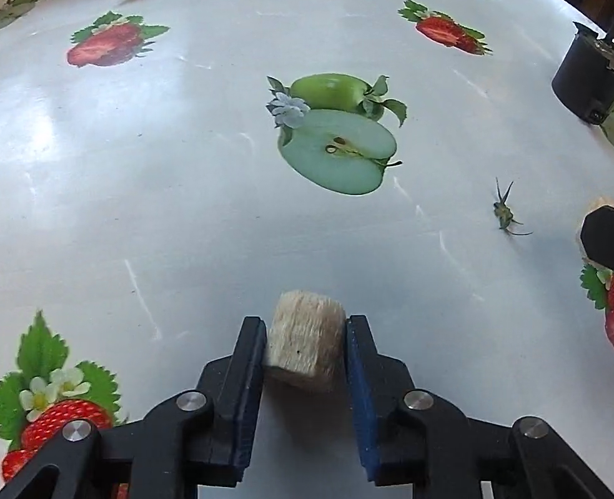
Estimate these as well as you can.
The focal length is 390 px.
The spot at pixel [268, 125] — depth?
18.5 cm
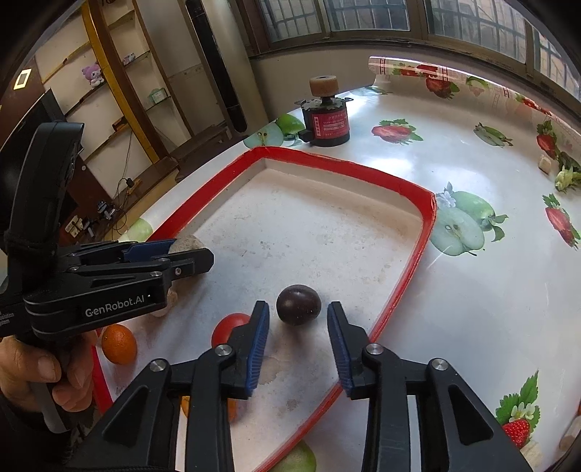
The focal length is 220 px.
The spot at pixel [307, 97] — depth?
144.2 cm
